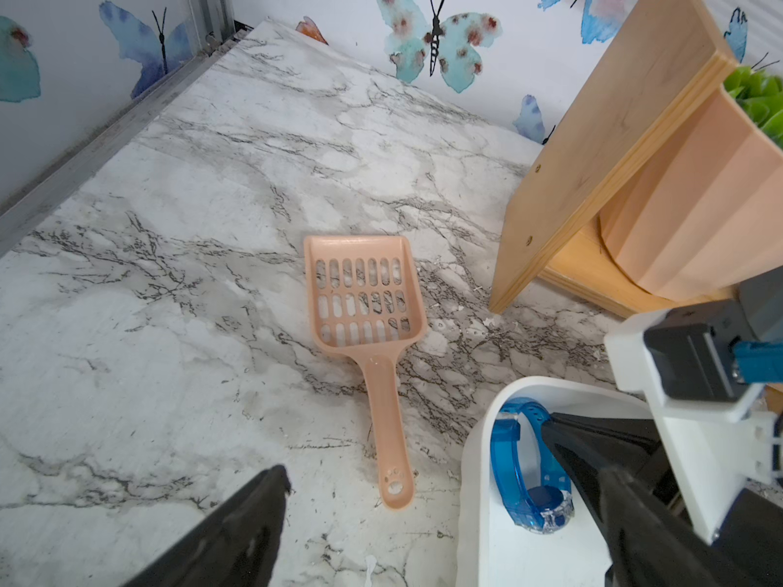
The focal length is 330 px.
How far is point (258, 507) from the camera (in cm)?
8.7
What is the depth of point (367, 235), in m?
0.313
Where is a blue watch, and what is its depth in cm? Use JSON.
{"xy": [539, 508], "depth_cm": 20.5}
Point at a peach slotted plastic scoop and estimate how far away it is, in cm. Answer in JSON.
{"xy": [365, 300], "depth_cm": 28.0}
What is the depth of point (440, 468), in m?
0.239
